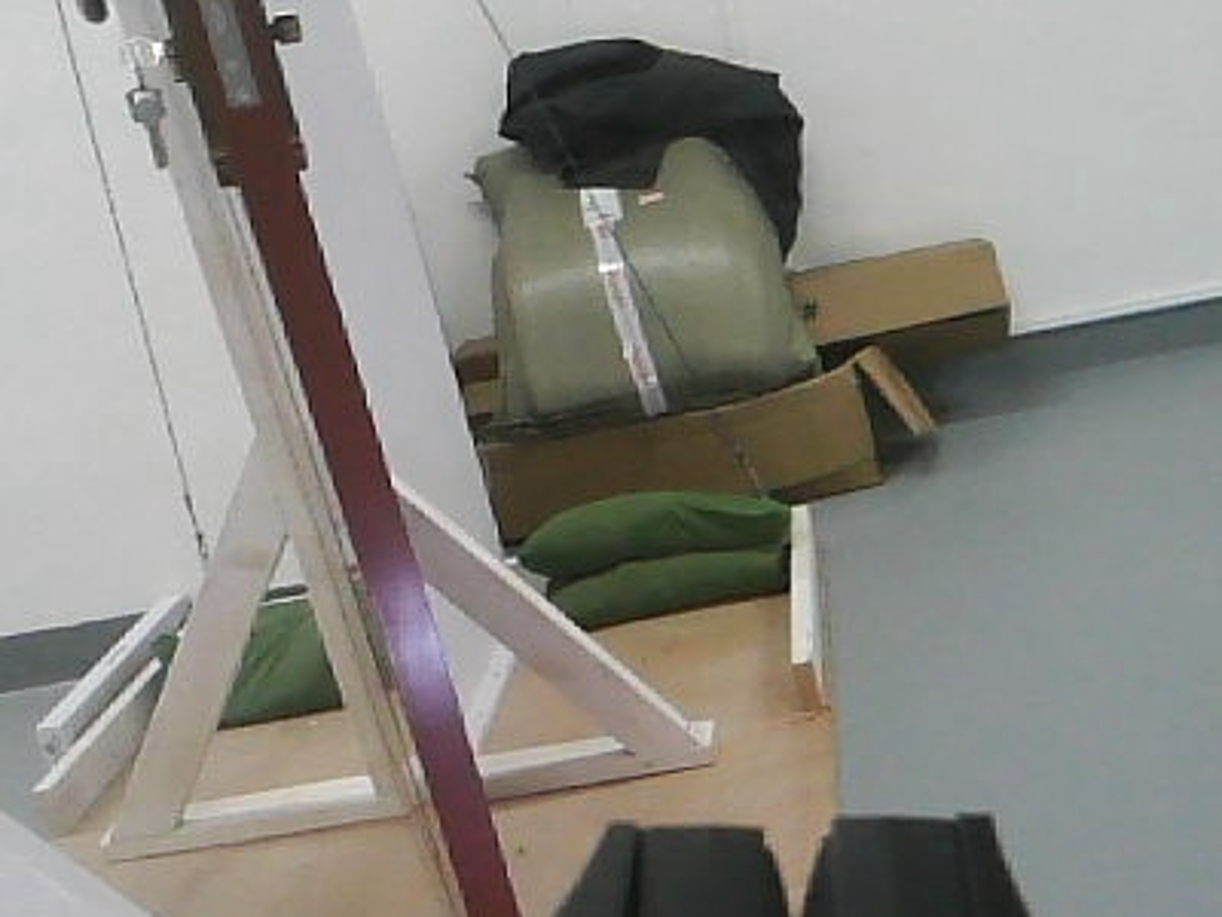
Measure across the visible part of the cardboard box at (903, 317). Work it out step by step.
Actual size ≈ 23.8 cm
Endpoints: (892, 253), (912, 365)
Apparent size = √((912 - 892)² + (365 - 253)²) = 114 px
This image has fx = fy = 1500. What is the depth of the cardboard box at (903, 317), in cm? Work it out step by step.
Distance from the camera = focal length · actual size / apparent size = 1500 · 23.8 / 114 = 313.2 cm
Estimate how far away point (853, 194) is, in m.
3.362
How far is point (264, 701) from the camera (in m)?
2.539
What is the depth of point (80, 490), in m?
2.720
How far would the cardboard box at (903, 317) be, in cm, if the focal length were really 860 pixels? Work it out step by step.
Distance from the camera = focal length · actual size / apparent size = 860 · 23.8 / 114 = 179.5 cm
